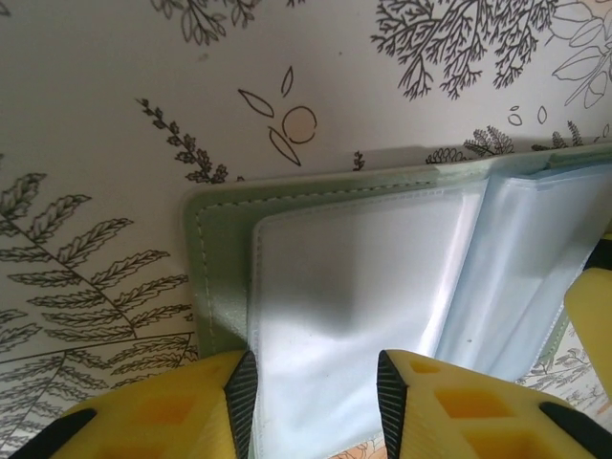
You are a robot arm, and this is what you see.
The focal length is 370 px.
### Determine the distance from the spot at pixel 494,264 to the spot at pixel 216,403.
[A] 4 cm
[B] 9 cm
[B] 9 cm

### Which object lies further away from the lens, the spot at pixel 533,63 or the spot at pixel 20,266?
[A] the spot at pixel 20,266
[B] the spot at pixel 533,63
[B] the spot at pixel 533,63

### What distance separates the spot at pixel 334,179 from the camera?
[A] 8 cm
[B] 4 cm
[A] 8 cm

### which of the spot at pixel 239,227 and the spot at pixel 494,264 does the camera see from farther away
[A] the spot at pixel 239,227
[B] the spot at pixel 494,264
[B] the spot at pixel 494,264

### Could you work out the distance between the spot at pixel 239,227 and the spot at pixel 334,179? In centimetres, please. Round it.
2 cm

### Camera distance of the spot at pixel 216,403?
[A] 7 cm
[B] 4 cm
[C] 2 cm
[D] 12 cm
[A] 7 cm

